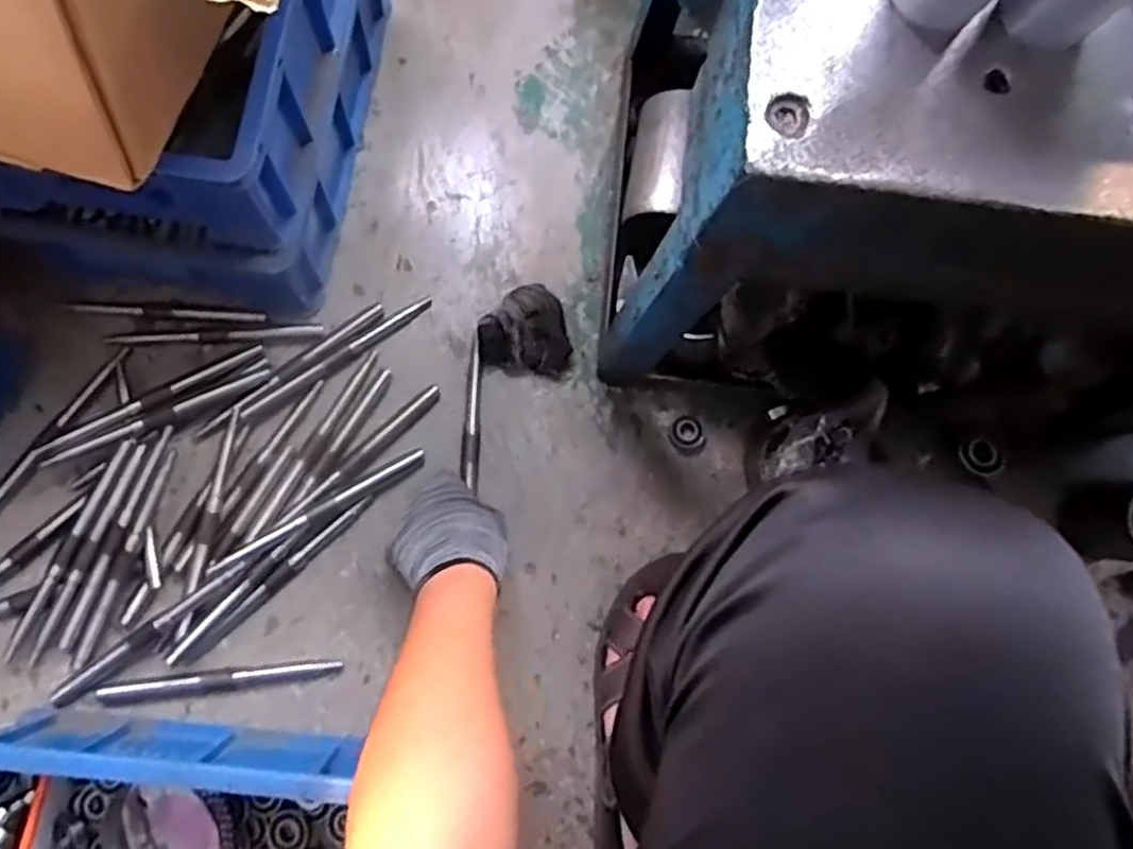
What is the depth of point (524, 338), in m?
0.75
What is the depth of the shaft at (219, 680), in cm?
70.3
